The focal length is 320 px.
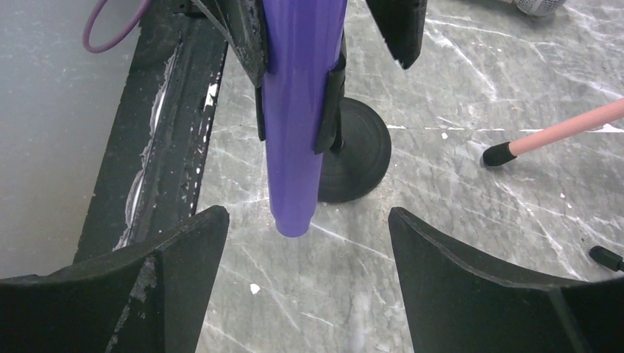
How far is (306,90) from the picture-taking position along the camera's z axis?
0.13 metres

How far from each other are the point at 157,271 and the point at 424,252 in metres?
0.08

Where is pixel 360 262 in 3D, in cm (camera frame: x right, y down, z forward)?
(4.1, 8.2, 30.0)

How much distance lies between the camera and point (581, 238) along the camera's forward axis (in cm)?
28.8

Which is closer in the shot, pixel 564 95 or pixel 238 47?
pixel 238 47

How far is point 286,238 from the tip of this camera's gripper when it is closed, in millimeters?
172

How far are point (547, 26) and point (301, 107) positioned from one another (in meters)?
0.38

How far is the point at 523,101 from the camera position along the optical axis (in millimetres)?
337

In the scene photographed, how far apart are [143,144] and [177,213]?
0.10 meters

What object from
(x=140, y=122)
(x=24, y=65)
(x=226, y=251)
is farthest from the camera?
(x=24, y=65)

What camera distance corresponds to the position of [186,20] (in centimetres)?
41.6

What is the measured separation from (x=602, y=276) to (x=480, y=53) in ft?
0.82

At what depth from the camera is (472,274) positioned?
72 mm

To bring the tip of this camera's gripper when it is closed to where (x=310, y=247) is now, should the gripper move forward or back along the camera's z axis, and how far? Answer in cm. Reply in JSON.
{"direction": "forward", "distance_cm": 15.9}

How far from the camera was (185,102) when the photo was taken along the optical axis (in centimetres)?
37.6

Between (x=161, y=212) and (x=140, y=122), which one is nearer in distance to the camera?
(x=161, y=212)

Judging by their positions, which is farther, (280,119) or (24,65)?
(24,65)

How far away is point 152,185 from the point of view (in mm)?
343

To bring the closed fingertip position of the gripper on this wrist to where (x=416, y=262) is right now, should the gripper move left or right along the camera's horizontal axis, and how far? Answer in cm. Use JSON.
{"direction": "right", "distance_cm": 4.0}

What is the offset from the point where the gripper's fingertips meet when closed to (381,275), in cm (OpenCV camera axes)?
(6.5, 7.4, 14.5)

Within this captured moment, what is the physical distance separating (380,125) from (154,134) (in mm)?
254

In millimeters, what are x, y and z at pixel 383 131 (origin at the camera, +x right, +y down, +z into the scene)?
(69, -46, 334)

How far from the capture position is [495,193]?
30.8 centimetres

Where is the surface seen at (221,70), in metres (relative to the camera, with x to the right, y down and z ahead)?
(-0.117, -0.127, 0.389)

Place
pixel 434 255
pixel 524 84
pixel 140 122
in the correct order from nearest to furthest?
pixel 434 255 < pixel 524 84 < pixel 140 122

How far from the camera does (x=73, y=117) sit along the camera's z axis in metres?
0.38

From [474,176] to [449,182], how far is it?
1.03 inches
